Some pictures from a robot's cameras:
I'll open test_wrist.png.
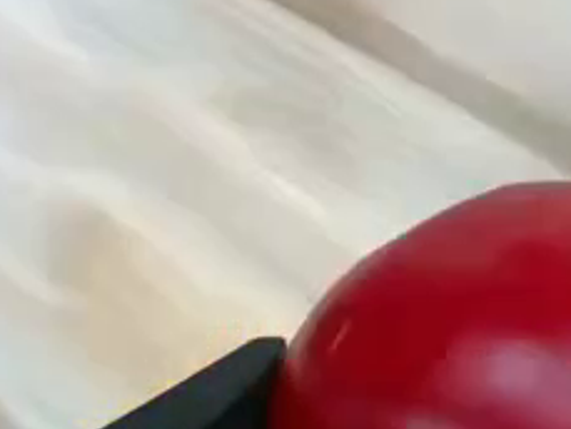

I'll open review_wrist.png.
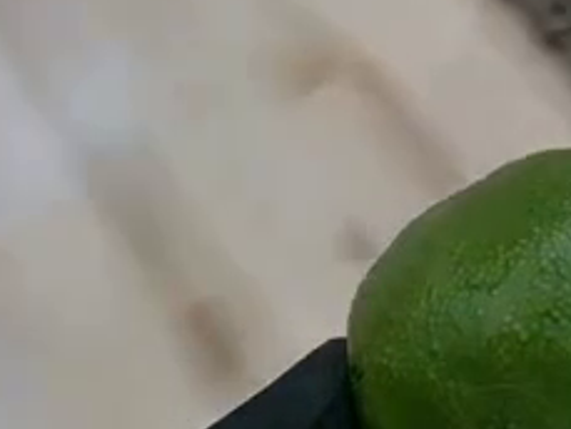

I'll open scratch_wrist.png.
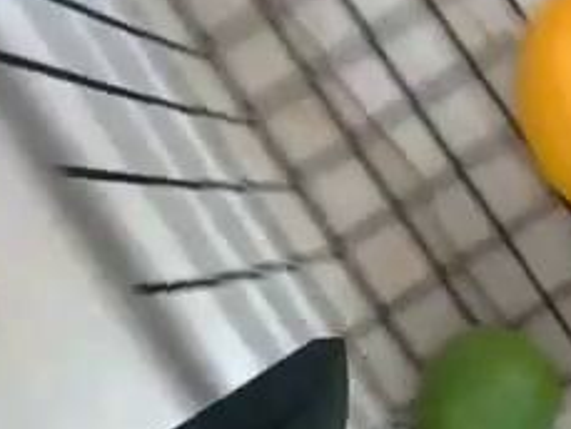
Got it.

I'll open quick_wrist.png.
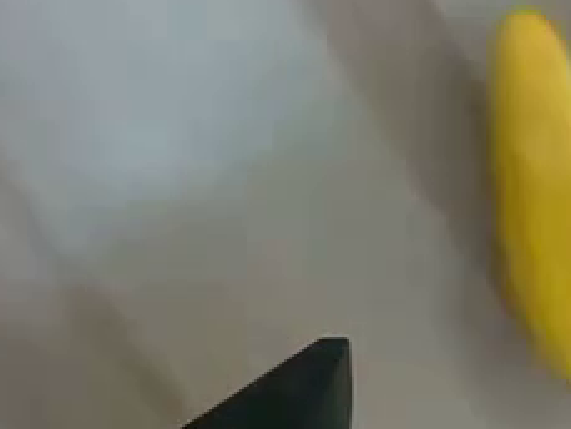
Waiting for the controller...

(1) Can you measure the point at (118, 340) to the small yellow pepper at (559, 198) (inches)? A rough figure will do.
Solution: 3
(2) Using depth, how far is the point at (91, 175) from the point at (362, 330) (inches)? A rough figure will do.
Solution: 2
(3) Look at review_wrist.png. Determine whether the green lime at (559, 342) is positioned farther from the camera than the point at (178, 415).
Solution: no
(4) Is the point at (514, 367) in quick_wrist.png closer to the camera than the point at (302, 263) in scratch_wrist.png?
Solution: yes
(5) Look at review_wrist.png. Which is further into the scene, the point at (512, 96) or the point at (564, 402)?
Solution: point at (512, 96)
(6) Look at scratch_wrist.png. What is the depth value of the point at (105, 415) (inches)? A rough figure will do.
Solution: 12
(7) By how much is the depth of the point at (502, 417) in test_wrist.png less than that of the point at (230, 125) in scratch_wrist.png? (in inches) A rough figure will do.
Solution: 9
